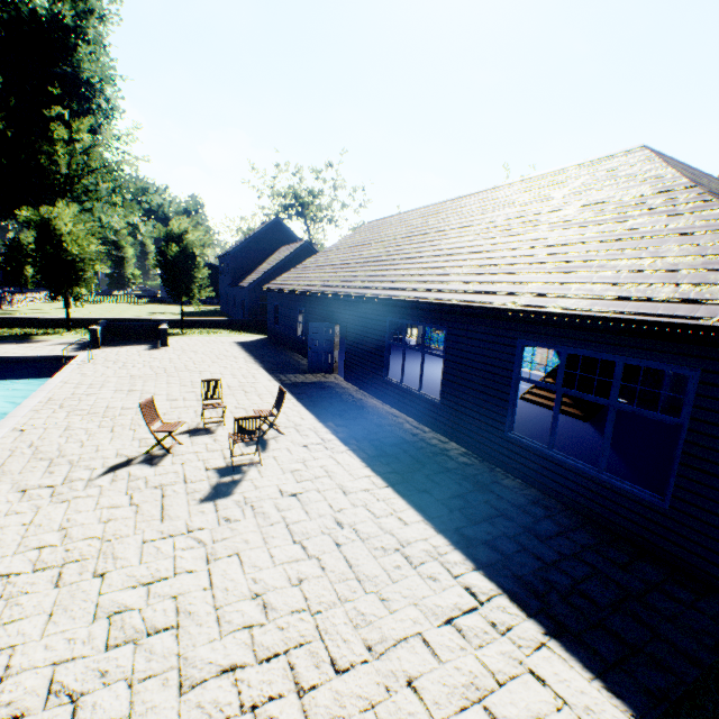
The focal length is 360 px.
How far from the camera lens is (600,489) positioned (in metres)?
5.99

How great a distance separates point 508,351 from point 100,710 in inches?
300

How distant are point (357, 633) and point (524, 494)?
4.33 metres

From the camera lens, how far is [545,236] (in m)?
8.59

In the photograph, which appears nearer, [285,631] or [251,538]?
[285,631]

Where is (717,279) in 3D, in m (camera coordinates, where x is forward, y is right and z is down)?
(4.96, 4.94, -1.11)

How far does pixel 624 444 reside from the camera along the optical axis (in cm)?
958

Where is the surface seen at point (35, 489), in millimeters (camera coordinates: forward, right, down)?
(6191, -5582, 2235)

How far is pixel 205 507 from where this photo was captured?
595 centimetres

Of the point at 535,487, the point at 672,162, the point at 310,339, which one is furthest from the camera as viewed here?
the point at 310,339

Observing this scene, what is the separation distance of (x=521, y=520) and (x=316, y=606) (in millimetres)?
3728

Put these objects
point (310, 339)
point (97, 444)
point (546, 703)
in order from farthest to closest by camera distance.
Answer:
point (310, 339), point (97, 444), point (546, 703)

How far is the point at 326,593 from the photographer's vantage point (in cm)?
439

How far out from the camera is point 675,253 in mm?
5785

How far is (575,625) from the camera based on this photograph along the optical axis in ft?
13.6

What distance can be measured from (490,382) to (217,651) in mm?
6598

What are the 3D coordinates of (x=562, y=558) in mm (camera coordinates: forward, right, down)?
(5207, 2937, 2888)

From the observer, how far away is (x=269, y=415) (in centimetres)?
883

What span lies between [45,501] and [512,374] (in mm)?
8671

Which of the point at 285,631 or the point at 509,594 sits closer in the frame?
the point at 285,631

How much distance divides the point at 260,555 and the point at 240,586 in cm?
55

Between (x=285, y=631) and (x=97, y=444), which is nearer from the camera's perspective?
(x=285, y=631)

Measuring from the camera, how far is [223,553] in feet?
16.3
